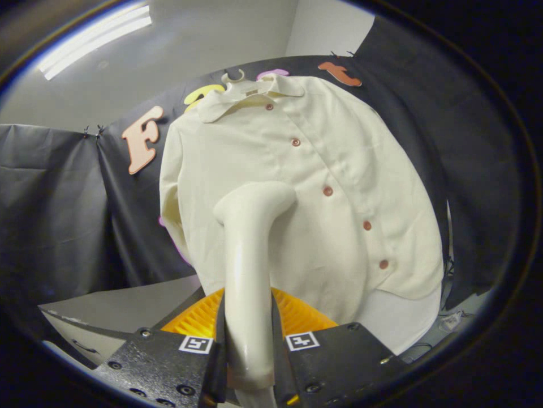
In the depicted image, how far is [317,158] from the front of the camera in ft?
0.894

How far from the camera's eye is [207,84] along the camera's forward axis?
700 mm

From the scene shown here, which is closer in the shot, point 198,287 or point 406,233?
point 406,233

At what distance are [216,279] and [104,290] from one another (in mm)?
580

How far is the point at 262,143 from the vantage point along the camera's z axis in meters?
0.283

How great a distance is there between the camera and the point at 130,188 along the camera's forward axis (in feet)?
2.040

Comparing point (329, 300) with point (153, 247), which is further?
point (153, 247)

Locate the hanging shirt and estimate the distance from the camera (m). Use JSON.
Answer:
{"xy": [336, 169], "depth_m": 0.269}

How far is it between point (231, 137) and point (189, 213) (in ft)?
0.518

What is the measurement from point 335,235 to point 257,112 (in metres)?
0.268

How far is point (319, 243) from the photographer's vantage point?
9.30 inches

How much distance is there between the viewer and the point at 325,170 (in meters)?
0.267

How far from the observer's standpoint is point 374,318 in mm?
197

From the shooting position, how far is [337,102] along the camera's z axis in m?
0.311

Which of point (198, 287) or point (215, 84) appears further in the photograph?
point (215, 84)

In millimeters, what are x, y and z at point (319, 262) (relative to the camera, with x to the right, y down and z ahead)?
(66, 87, 229)

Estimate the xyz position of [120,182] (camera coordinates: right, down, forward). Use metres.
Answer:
(-0.668, -0.123, 0.621)

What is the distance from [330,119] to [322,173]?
135 mm

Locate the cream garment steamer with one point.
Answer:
[249,255]
